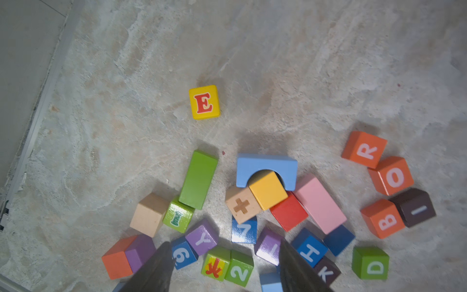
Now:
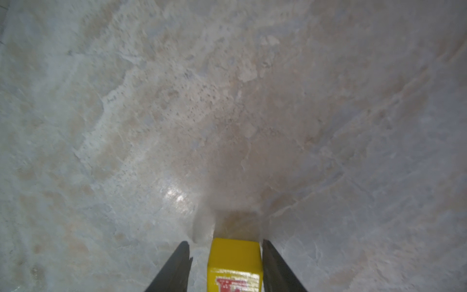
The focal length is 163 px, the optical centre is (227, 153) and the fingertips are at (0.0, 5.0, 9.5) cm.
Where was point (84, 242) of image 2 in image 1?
[122, 120]
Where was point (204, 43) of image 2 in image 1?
out of view
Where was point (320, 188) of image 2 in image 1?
[238, 48]
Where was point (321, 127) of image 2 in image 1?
[229, 17]
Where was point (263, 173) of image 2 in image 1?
[210, 47]
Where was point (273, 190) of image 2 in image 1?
[216, 55]
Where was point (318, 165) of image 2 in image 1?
[233, 36]
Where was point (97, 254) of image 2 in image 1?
[130, 127]
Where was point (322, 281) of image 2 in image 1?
[256, 105]
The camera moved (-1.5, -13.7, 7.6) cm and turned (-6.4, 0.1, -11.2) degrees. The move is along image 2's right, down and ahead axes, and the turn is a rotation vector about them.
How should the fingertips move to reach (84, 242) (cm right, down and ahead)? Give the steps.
Match in image 1: (122, 120)
Lens distortion: small
Corrected for the turn = (122, 120) rotated by (6.4, -0.1, 11.2) degrees = (128, 80)
Disparity in y = 80 − 242 = -162 px
Pixels from centre = 80 − 153 = -73 px
Depth = (focal length × move down − pixels from centre × move ahead) / disparity = (163 × (-13.7) − (-73) × 7.6) / (-162) = (-2233.1 − (-554.8)) / (-162) = -1678.3 / (-162) = 10.4 cm
Right of the camera ≈ -9.1 cm
Down from the camera ≈ 5.3 cm
Offset = (right, down, depth) − fingertips = (-9.1, 5.3, 10.4) − (0.0, 5.0, 9.5) = (-9.1, 0.3, 0.9) cm
Between the fingers? no
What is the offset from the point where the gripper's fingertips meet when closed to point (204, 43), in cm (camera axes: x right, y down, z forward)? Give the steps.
Match in image 1: out of view, so can't triangulate
Depth ≈ 7.6 cm
Right of the camera ≈ -1.1 cm
Down from the camera ≈ -4.8 cm
Offset = (right, down, depth) − fingertips = (-1.1, -4.8, 7.6) − (0.0, 5.0, 9.5) = (-1.1, -9.8, -1.9) cm
Between the fingers? no
